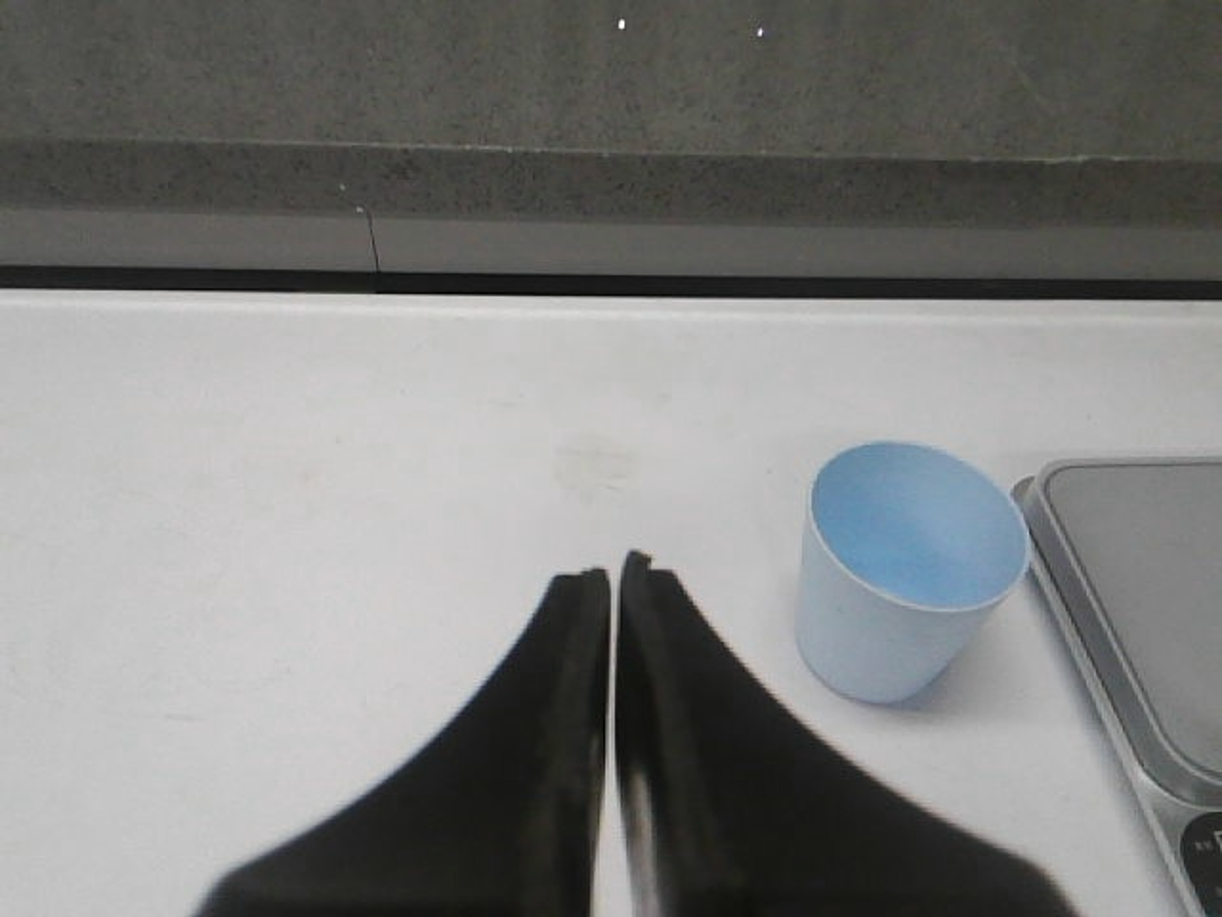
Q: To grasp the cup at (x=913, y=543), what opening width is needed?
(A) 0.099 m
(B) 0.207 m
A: A
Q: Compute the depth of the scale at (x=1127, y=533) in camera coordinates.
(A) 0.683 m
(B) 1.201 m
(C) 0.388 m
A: C
